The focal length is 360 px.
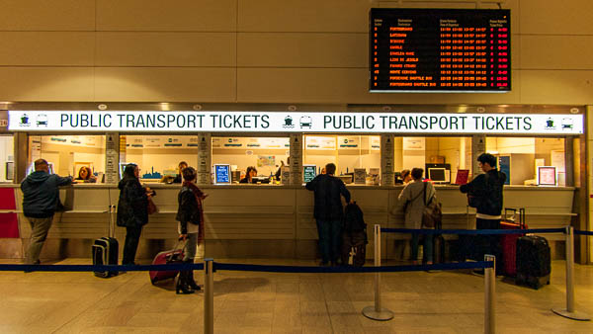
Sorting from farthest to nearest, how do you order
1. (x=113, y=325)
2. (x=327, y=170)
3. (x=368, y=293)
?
(x=327, y=170), (x=368, y=293), (x=113, y=325)

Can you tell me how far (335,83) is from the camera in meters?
6.17

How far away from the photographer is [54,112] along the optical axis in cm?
617

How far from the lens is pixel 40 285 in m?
4.91

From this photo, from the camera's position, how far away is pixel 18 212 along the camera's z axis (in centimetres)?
611

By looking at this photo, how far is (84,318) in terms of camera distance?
383 centimetres

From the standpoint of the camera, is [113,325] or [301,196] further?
[301,196]

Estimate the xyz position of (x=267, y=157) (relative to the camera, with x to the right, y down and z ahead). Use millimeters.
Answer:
(-802, -258, 9859)

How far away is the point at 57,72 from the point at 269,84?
3614mm

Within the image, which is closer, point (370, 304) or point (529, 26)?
point (370, 304)

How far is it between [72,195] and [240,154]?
14.3ft

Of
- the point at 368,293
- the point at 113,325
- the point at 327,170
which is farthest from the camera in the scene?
the point at 327,170

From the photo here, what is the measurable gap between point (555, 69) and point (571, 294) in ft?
13.6

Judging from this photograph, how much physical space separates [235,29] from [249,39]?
11.4 inches

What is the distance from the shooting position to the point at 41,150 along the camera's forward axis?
21.2ft

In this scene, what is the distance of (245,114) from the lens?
20.2 feet

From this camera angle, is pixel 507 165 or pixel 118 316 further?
pixel 507 165

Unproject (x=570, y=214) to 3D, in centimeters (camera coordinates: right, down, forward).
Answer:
(476, 83, 622)

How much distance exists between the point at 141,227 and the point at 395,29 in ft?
16.7

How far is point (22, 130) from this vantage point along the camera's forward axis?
20.3ft

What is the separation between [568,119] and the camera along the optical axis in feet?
20.5

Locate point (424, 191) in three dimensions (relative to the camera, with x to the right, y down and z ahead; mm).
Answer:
(2013, 381, 5637)

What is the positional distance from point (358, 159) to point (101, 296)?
22.9 feet
